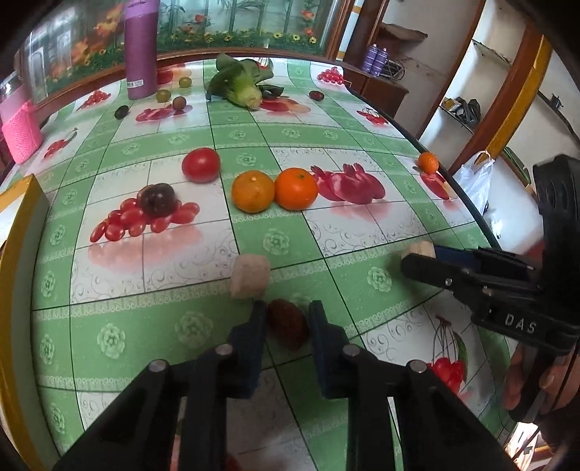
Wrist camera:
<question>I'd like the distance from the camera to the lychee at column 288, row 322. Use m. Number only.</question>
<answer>0.110</answer>
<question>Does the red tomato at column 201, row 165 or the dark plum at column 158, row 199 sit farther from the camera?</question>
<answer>red tomato</answer>
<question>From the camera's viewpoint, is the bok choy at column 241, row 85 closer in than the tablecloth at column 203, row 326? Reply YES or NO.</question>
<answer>NO</answer>
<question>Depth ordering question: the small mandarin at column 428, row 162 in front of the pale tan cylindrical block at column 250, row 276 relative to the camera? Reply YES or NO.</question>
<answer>NO</answer>
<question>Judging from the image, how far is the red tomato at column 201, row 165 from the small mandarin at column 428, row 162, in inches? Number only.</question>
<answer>12.2</answer>
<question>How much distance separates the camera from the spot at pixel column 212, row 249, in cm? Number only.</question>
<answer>14.4</answer>
